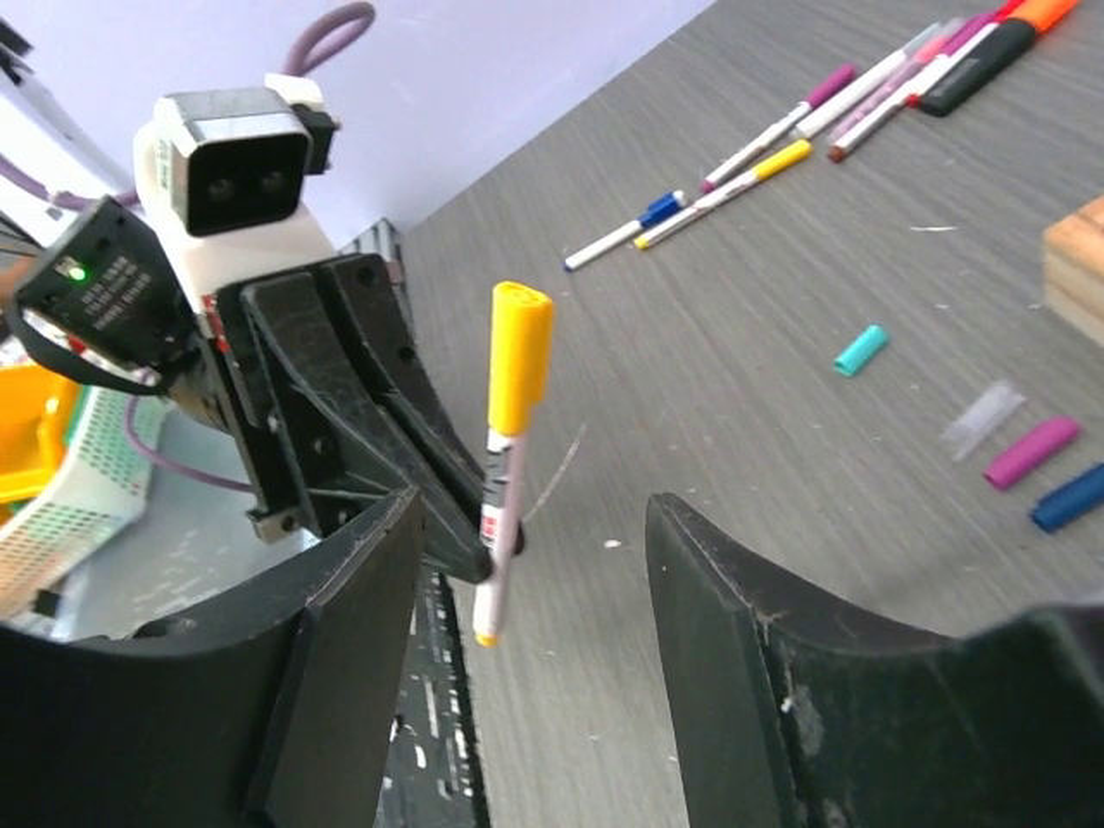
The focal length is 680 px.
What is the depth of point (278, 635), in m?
0.07
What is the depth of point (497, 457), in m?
0.19
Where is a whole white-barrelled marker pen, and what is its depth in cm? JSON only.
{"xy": [673, 202], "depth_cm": 53.3}
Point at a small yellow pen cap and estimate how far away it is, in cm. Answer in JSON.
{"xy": [523, 314], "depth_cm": 15.8}
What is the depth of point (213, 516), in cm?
67.3
